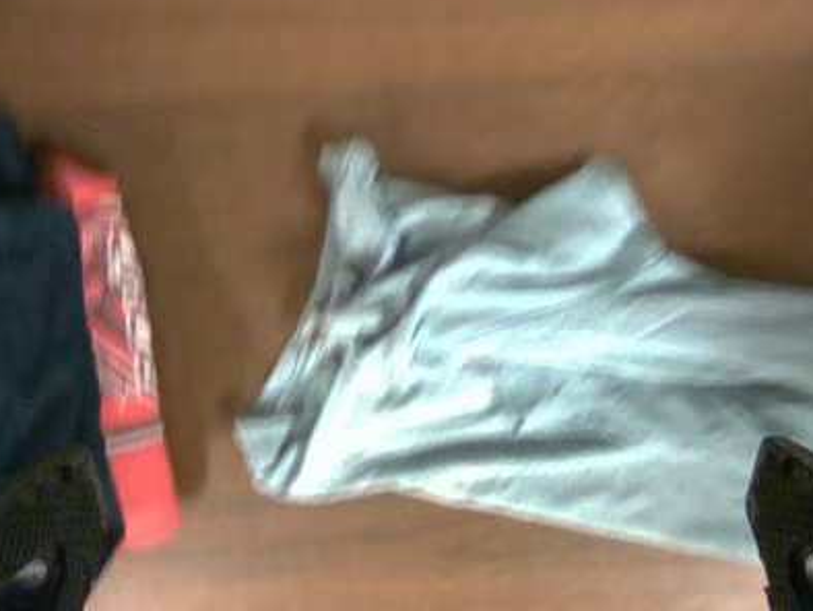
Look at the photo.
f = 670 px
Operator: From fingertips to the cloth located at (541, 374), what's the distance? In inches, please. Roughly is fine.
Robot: 11
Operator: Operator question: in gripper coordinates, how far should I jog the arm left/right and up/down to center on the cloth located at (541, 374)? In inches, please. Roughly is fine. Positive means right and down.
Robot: 2, 6
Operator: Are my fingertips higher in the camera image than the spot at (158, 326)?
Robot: no
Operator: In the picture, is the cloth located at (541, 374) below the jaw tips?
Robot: no
